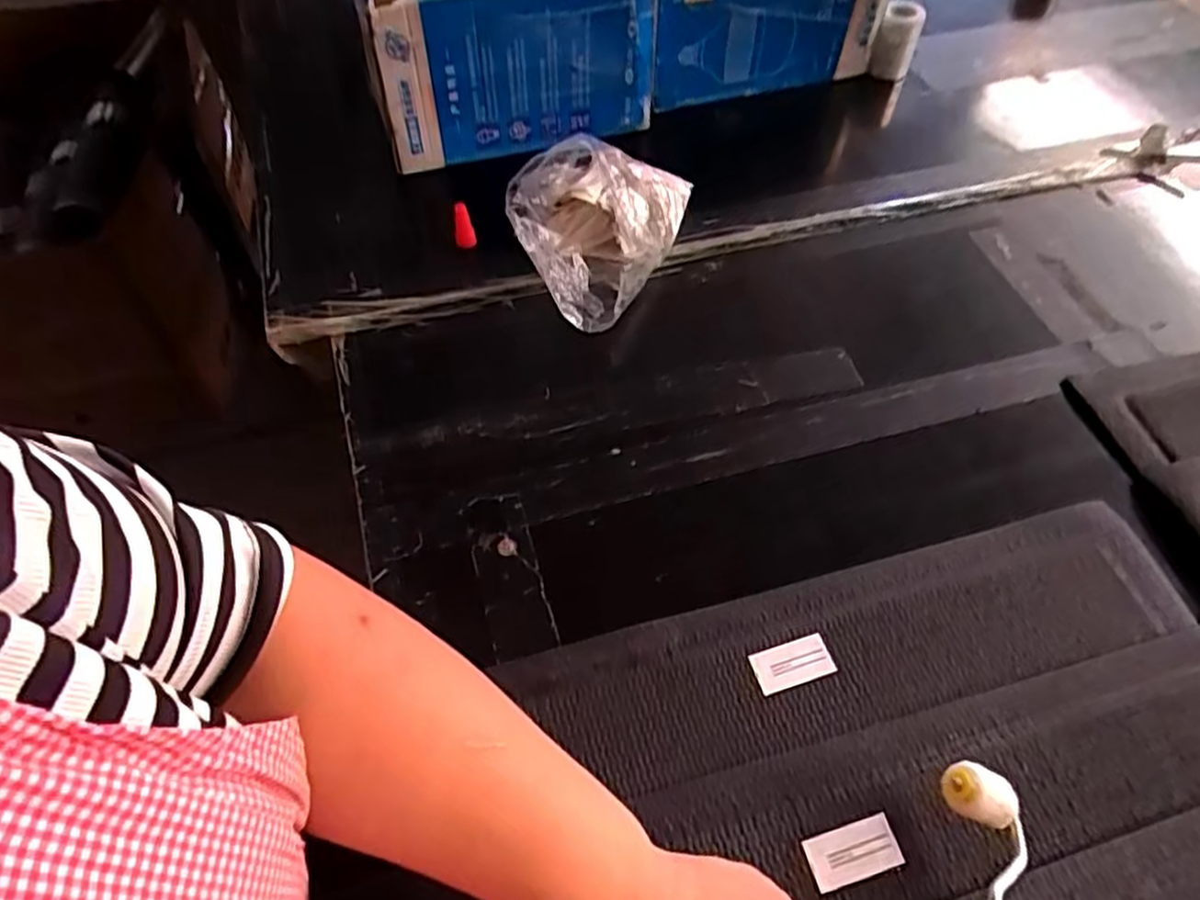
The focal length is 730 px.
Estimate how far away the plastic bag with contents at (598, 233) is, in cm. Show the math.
Endpoints: (679, 177), (569, 323)
Real size ≈ 16.3 cm
Size in the image = √((679 − 569)² + (323 − 177)²) = 183 px
Distance = focal length × real size / size in the image = 730 × 16.3 / 183 = 65.0 cm
